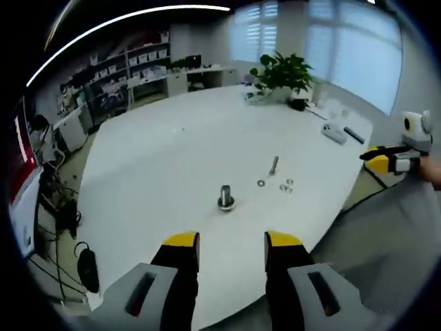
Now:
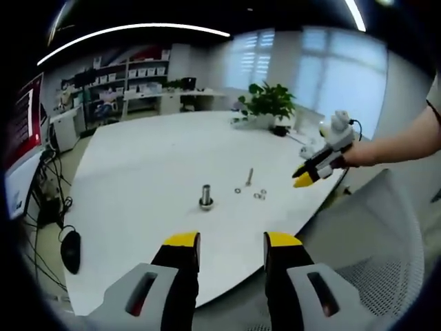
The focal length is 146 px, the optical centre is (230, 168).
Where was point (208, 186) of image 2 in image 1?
[227, 187]
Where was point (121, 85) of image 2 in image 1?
[123, 75]
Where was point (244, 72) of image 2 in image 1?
[251, 44]
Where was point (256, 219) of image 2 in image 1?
[284, 218]
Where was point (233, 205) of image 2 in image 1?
[257, 203]
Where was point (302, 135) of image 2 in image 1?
[321, 109]
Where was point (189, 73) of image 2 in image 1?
[192, 51]
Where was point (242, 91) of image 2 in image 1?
[253, 63]
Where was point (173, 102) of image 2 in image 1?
[180, 82]
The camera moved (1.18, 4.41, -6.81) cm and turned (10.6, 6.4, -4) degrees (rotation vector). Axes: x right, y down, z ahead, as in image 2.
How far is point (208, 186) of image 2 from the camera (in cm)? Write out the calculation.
Match in image 1: (227, 187)
Lens distortion: small
With the camera's turn undone = (227, 187) rotated by (-10.6, -6.4, 4) degrees = (208, 215)
Shift in y = 215 - 186 = 29 px
Pixels from centre = 215 - 168 = 47 px
Depth = (focal length * move down - pixels from centre * move ahead) / shift = (146 * 4.41 - 47 * (-6.81)) / 29 = (643.86 - (-320.07)) / 29 = 963.93 / 29 = 33.2 cm
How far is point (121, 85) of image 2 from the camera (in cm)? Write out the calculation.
Match in image 1: (123, 75)
Lens distortion: too large to triangulate
Depth by eye ≈ 328.9 cm
